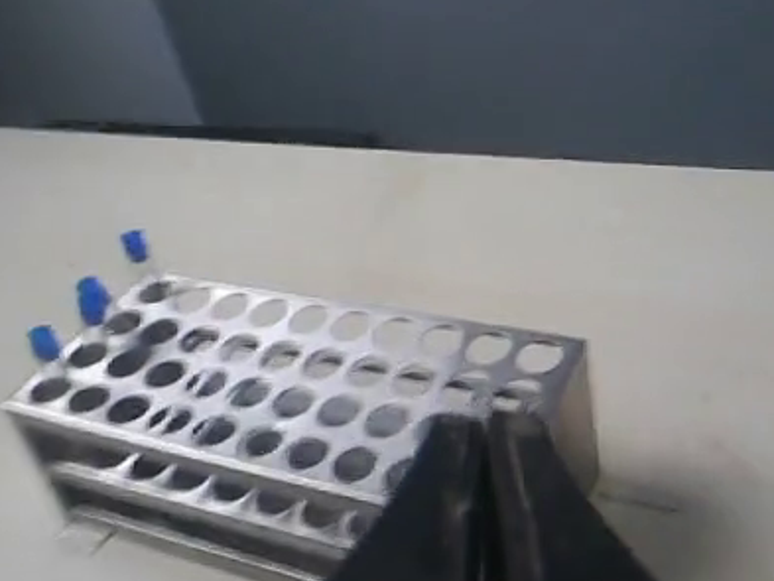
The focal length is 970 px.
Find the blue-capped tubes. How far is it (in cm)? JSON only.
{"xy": [95, 302], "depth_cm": 50.5}
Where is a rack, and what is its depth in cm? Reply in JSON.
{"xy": [237, 392], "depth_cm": 46.1}
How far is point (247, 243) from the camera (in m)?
0.71
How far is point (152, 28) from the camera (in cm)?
129.4
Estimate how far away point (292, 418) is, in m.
0.44
